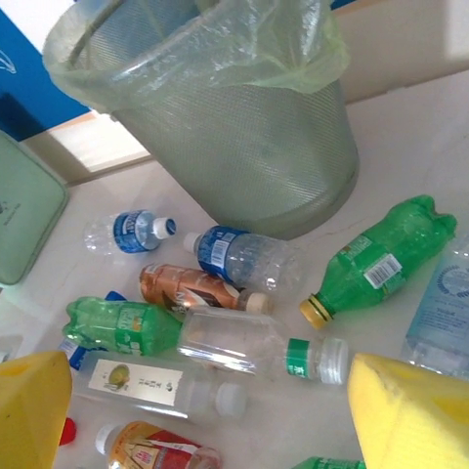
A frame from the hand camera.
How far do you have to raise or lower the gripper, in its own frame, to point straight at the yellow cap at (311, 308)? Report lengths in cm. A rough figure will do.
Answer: In the gripper frame, the vertical correction needed to align with the yellow cap at (311, 308) is 15 centimeters down.
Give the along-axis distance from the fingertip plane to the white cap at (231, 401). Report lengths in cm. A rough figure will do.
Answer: The gripper's remaining advance to be level with the white cap at (231, 401) is 18 centimeters.
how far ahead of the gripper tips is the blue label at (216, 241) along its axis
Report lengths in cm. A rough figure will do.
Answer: The blue label at (216, 241) lies ahead of the gripper tips, along the gripper axis, by 33 centimeters.
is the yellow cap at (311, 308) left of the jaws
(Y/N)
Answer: N
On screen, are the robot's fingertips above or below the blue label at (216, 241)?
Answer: In the image, the robot's fingertips are below the blue label at (216, 241).
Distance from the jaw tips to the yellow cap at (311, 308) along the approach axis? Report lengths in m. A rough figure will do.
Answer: Along the gripper's pointing direction, the yellow cap at (311, 308) lies ahead of the fingertips by 0.23 meters.
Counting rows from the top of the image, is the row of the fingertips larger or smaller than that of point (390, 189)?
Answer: The row number is larger for the fingertips.
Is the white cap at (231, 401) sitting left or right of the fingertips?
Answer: With the gripper as reference, the white cap at (231, 401) sits to the right.
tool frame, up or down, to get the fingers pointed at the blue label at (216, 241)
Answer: To aim directly at the blue label at (216, 241), the end effector must shift, in its own frame, down.
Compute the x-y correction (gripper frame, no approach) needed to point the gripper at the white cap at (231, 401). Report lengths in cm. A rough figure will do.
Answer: Aligning the claw with the white cap at (231, 401) in gripper coordinates takes 2 centimeters right and 23 centimeters down.
